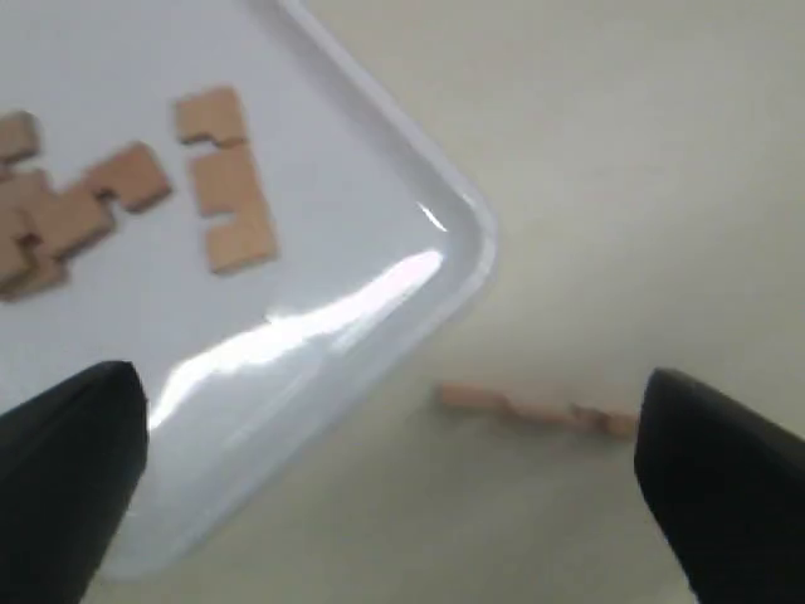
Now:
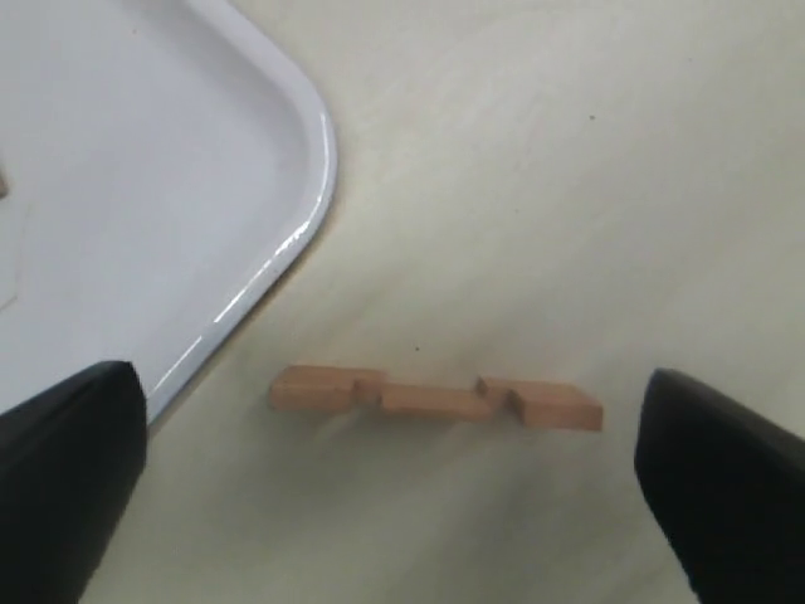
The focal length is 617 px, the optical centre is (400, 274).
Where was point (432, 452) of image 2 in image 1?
[537, 454]
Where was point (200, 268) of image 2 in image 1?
[393, 310]
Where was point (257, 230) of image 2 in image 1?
[433, 289]
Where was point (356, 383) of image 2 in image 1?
[494, 396]
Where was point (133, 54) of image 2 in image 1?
[367, 171]
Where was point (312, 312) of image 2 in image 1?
[463, 347]
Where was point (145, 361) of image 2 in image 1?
[351, 367]
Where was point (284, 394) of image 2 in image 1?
[454, 393]
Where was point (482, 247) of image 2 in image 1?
[583, 316]
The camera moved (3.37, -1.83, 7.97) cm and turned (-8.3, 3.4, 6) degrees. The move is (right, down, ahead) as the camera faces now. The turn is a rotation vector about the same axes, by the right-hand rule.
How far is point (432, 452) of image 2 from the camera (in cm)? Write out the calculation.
In image 1: (537, 454)
Lens distortion: small
Corrected for the turn = (537, 454) rotated by (8.3, -3.4, -6) degrees = (508, 346)
Disparity in y = 346 - 452 = -106 px
Pixels from centre = 346 - 274 = 72 px
Depth = (focal length × move down - pixels from centre × move ahead) / disparity = (617 × (-1.83) - 72 × 7.97) / (-106) = (-1129.11 - 573.84) / (-106) = -1702.95 / (-106) = 16.1 cm
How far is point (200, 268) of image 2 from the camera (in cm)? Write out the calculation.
In image 1: (393, 310)
Lens distortion: small
Corrected for the turn = (393, 310) rotated by (8.3, -3.4, -6) degrees = (355, 223)
Disparity in x = 355 - 200 = 155 px
Pixels from centre = 355 - 400 = -45 px
Depth = (focal length × move right - pixels from centre × move ahead) / disparity = (617 × 3.37 - (-45) × 7.97) / 155 = (2079.29 - (-358.65)) / 155 = 2437.94 / 155 = 15.7 cm
